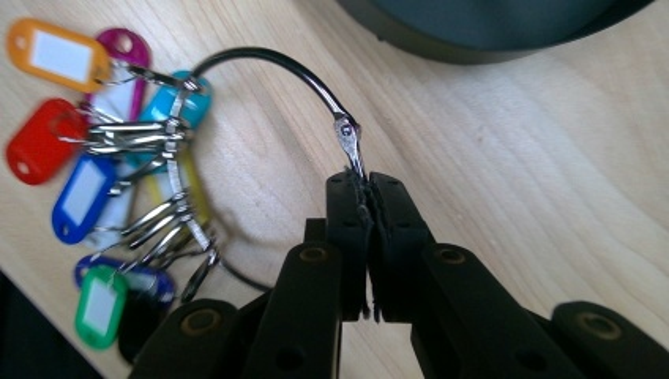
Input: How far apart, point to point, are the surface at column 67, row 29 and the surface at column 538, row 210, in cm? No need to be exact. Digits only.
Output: 21
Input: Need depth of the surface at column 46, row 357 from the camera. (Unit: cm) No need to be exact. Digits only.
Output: 18
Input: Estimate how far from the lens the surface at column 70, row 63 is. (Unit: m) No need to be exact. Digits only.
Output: 0.14
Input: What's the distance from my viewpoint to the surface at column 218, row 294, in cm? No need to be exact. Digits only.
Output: 16
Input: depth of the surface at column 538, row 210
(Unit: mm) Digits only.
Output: 150
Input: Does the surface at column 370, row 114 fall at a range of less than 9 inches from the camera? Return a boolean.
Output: true
